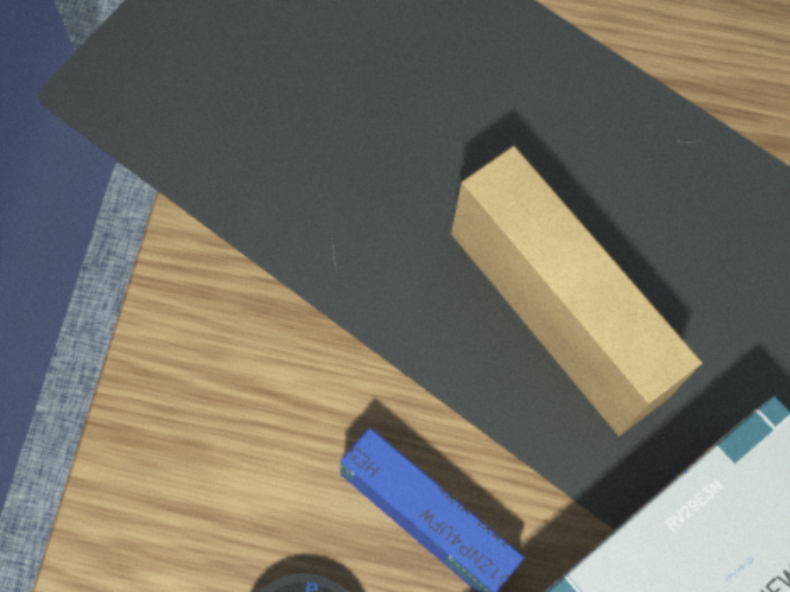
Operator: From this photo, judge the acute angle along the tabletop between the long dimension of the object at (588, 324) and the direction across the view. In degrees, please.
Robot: 53
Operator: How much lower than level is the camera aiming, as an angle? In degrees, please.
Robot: 71
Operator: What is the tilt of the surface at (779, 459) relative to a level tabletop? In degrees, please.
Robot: 0
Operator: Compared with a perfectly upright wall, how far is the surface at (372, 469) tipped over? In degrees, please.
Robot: 90
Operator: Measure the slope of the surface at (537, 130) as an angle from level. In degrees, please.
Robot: 0
